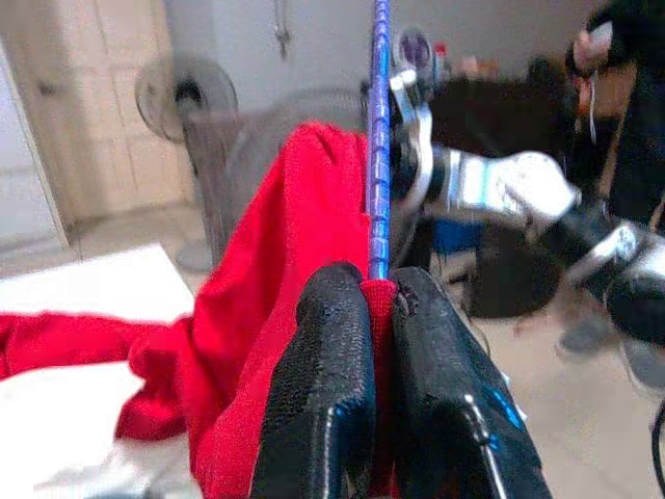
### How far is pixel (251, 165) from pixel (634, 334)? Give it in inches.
26.1 inches.

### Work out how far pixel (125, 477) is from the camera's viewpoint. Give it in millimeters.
298 millimeters.

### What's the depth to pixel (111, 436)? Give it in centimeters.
31.6 centimeters.

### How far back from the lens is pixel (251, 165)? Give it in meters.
0.802 meters.

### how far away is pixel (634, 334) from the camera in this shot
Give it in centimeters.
31.5 centimeters.

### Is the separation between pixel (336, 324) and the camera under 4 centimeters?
No.

